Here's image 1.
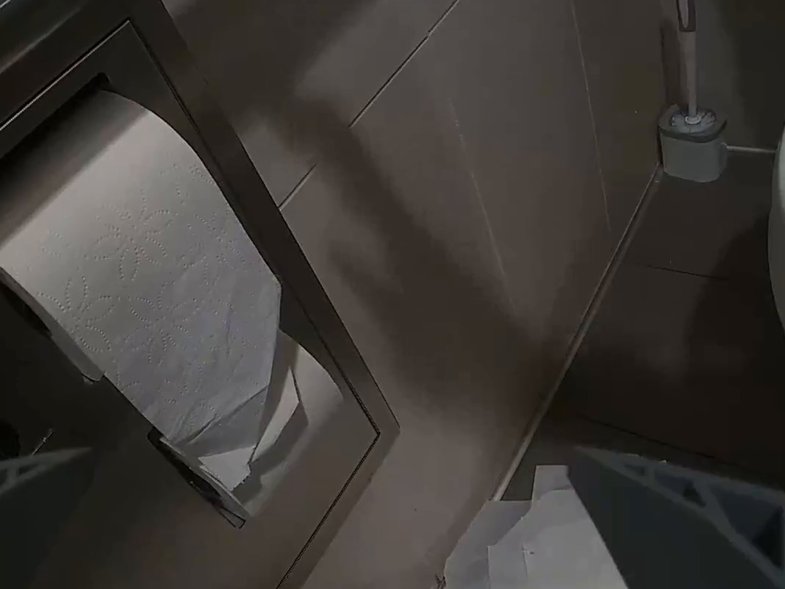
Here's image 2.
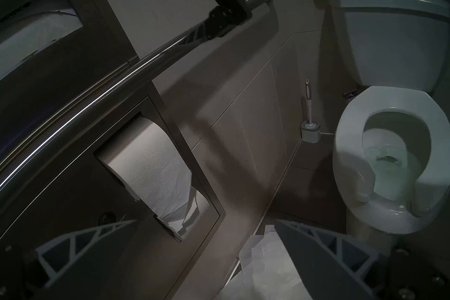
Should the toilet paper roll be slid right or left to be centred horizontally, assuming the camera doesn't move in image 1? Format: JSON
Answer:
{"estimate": "right"}
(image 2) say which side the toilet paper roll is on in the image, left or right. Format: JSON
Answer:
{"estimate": "left"}
